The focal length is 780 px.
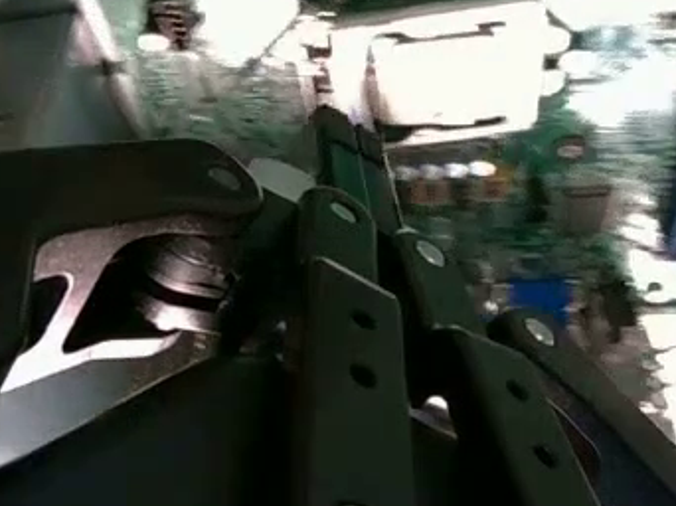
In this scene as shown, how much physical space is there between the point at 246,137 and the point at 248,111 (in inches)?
0.43

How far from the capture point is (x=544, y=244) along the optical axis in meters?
0.28

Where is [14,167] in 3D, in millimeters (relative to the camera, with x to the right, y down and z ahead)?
(-41, -11, 95)

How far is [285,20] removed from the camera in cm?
20.2

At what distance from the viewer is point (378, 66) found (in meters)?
0.21

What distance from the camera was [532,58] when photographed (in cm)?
20.6

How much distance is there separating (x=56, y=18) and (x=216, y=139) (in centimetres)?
5.7

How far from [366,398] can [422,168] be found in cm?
15.8

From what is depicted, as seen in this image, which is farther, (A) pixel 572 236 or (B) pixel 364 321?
(A) pixel 572 236

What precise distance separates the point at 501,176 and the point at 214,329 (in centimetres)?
14.5

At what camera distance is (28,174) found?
0.313 feet

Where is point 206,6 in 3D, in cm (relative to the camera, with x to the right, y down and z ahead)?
(-3.4, -6.3, 19.8)

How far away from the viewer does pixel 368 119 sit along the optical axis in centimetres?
22.3

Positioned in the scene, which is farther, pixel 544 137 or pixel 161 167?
pixel 544 137

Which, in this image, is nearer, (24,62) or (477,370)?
(477,370)

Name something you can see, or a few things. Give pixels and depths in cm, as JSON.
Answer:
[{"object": "cpu", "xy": [455, 78], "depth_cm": 20.8}]

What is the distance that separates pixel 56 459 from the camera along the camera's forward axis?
0.220ft

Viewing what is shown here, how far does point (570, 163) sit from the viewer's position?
0.24 m
